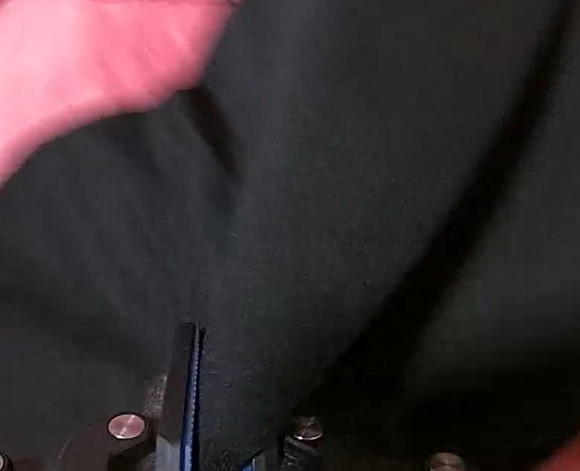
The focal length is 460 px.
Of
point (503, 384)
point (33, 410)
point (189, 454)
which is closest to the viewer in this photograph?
point (189, 454)

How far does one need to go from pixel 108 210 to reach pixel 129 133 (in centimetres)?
4.0

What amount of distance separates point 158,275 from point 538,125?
0.140m

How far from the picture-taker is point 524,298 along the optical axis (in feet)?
0.339

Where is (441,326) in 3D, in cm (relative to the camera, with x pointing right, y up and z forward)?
(3.8, -2.2, 10.9)

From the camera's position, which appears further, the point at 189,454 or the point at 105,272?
the point at 105,272

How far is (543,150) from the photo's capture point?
0.115 meters

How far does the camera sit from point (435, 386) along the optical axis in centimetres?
10.7

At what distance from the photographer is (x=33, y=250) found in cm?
20.3

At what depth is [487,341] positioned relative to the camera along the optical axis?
10.5 cm

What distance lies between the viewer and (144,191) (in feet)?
0.609

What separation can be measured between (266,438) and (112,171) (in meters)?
0.157

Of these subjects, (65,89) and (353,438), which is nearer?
(353,438)

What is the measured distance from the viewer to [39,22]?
37.7 cm

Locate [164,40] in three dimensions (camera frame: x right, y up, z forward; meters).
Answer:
(-0.072, 0.117, 0.248)

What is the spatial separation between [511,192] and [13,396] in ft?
0.698

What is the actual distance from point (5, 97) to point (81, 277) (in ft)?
0.857

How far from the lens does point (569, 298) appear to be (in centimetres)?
10.0

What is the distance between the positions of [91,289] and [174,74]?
4.84 inches

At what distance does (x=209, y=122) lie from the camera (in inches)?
7.34

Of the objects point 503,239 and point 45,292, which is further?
point 45,292

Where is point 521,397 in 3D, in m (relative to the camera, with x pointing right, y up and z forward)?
(0.061, -0.041, 0.102)

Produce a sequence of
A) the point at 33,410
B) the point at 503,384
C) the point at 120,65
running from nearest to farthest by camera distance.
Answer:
the point at 503,384, the point at 33,410, the point at 120,65
